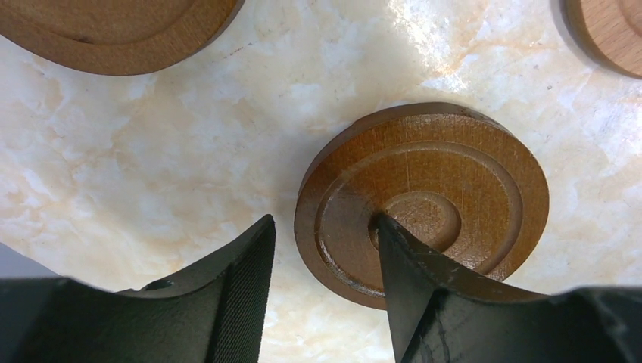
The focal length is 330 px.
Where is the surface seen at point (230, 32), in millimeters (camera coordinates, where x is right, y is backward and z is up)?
(-33, -113, 52)

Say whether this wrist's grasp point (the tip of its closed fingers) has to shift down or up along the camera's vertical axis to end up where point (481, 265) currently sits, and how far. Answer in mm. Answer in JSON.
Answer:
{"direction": "down", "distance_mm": 21}

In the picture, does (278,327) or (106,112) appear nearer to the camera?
(106,112)

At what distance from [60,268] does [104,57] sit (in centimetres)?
13.8

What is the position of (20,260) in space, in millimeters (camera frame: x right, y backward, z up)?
(-170, -180, -44)

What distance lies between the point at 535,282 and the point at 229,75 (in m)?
0.182

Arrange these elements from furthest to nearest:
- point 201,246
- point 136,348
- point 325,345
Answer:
point 325,345
point 201,246
point 136,348

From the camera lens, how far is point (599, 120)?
0.408 feet

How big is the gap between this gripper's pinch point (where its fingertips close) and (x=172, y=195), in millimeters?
73

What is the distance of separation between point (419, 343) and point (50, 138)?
164 mm

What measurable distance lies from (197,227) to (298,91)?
87mm

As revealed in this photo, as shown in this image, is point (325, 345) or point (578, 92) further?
point (325, 345)

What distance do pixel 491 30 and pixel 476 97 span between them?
0.92 inches

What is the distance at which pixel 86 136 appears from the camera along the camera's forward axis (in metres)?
0.137

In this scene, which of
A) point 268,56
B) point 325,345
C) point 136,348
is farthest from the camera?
point 325,345

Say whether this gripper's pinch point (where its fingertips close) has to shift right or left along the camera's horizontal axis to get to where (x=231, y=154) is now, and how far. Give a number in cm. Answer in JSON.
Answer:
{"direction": "left", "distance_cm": 4.1}

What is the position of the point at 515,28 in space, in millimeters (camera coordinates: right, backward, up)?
(64, -109, 52)

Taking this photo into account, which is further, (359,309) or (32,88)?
(359,309)

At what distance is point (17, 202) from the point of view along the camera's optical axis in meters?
0.158

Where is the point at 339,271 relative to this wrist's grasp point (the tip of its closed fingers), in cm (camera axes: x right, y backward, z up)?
(0.6, -1.0, -2.5)

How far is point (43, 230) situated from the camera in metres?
0.168

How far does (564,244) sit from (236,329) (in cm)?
15.8

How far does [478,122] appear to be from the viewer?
0.385 feet

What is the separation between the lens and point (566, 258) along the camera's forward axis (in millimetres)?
163

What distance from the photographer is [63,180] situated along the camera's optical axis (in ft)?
0.493

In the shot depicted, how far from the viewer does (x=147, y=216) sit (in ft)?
0.524

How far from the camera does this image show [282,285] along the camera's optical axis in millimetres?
182
